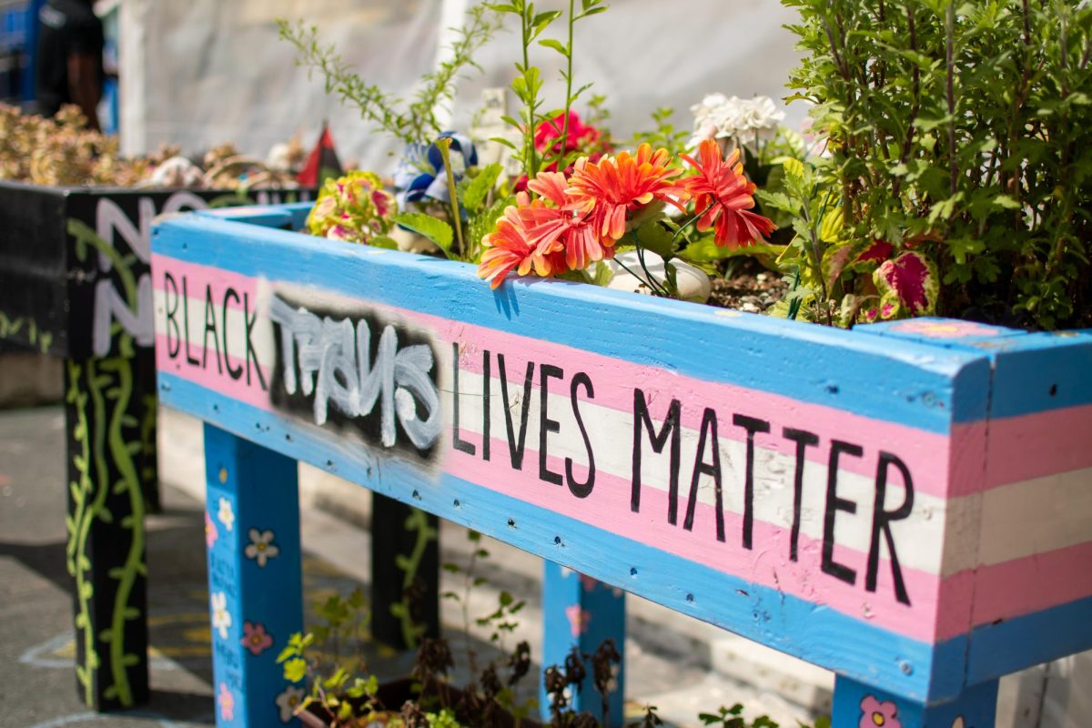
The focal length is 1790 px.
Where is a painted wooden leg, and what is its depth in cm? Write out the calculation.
Position in the image: (107, 531)
Edge pixels: (97, 361), (114, 709)
Span in the image = sqrt((114 - 97)^2 + (709 - 361)^2) = 348 px
Physical span: about 48.0 cm
Distance = focal length * physical span / span in the image = 1790 * 48.0 / 348 = 246.9 cm
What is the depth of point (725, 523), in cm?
139.2
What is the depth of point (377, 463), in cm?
173.3
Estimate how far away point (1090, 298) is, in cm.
142.4
